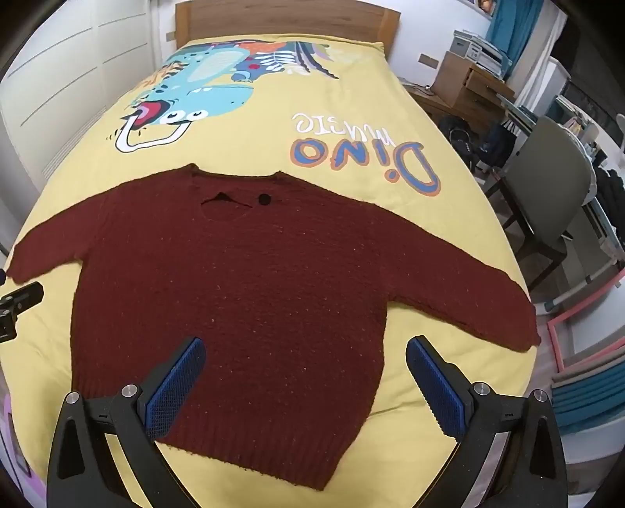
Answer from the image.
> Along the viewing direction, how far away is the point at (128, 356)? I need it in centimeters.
25.0
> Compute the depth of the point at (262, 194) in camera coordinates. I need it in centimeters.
38.8
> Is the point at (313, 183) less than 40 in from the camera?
yes
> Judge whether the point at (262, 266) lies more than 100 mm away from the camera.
yes
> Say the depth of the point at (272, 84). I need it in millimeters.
710
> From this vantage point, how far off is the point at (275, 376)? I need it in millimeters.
265
